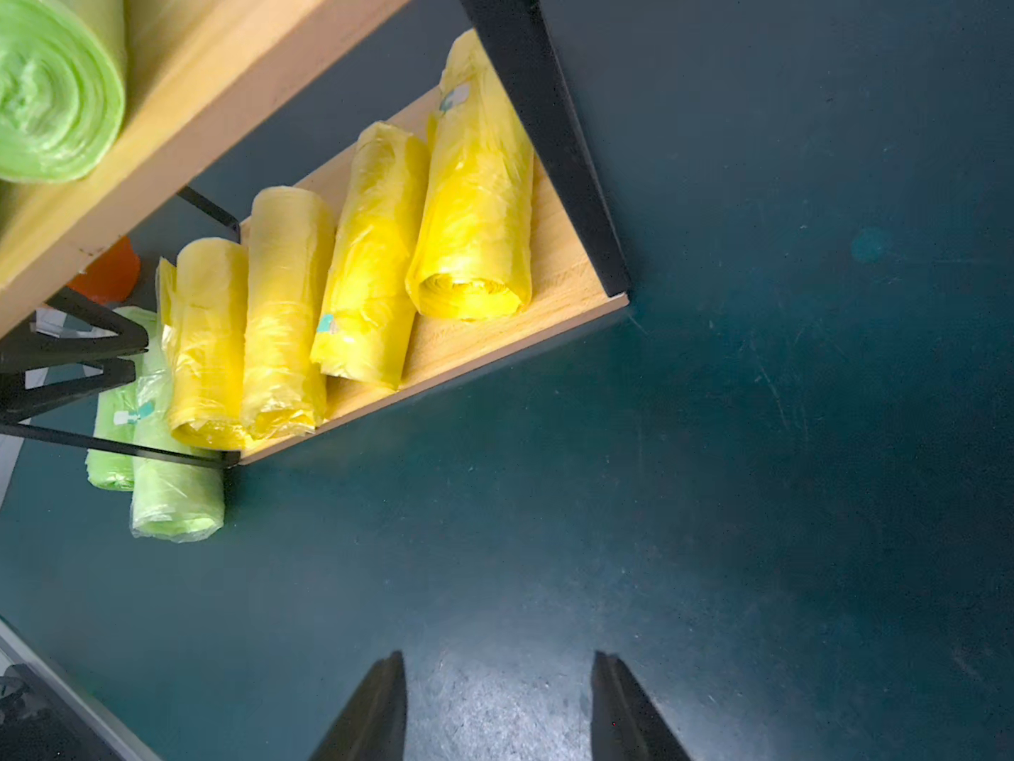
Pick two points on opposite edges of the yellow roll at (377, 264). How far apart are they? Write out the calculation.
Actual size ≈ 13.7 cm
Opposite edges: (353, 379), (406, 132)
Size in the image = √((406 - 353)² + (379 - 132)²) = 253 px
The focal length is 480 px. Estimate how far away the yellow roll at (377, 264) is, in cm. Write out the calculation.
Distance from the camera = focal length × actual size / size in the image = 480 × 13.7 / 253 = 26.0 cm
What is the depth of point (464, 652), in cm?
24.3
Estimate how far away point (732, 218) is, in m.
0.231
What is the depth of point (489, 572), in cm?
24.7
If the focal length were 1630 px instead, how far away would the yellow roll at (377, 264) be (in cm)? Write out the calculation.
Distance from the camera = focal length × actual size / size in the image = 1630 × 13.7 / 253 = 88.3 cm
